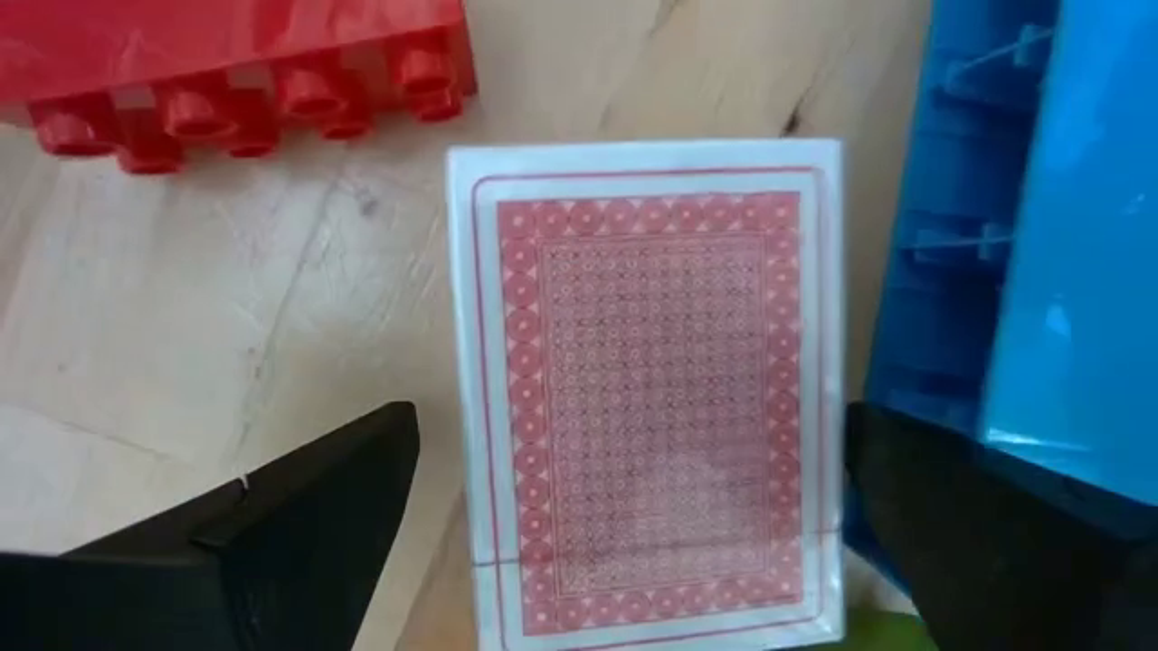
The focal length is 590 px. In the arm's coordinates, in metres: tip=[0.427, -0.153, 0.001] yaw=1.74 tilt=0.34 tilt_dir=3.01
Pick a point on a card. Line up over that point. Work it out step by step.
Card: at (646, 384)
Spot straight below the gripper: (636, 433)
Gap right in the picture ≈ 0.001 m
Gap up in the picture ≈ 0.009 m
Picture right, in the arm's axes = (cos(yaw), sin(yaw)) = (cos(1.74), sin(1.74)) = (-0.168, 0.986)
Picture up, in the arm's axes = (-sin(yaw), cos(yaw)) = (-0.986, -0.168)
Move = gap right × picture right + gap up × picture up = 0.001 × (-0.168, 0.986) + 0.009 × (-0.986, -0.168) = (-0.009, -0.001) m
Target = tip + move = (0.427, -0.153) + (-0.009, -0.001) = (0.418, -0.154) m
Distance to move = √((-0.009)² + (-0.001)²) = 0.009 m
Lined up before moving (within 0.02 m)? 0.009 < 0.02, so yes
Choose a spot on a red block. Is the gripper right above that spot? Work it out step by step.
Red block: at (237, 73)
Spot straight below the gripper: (636, 433)
Gap right in the picture ≈ -0.061 m
Gap up in the picture ≈ 0.056 m
Picture right, in the arm's axes = (cos(yaw), sin(yaw)) = (cos(1.74), sin(1.74)) = (-0.168, 0.986)
Picture up, in the arm's axes = (-sin(yaw), cos(yaw)) = (-0.986, -0.168)
Move = gap right × picture right + gap up × picture up = -0.061 × (-0.168, 0.986) + 0.056 × (-0.986, -0.168) = (-0.045, -0.070) m
Target = tip + move = (0.427, -0.153) + (-0.045, -0.070) = (0.382, -0.223) m
Distance to move = √((-0.045)² + (-0.070)²) = 0.083 m
Lined up (within 0.02 m)? 0.083 ≥ 0.02, so no
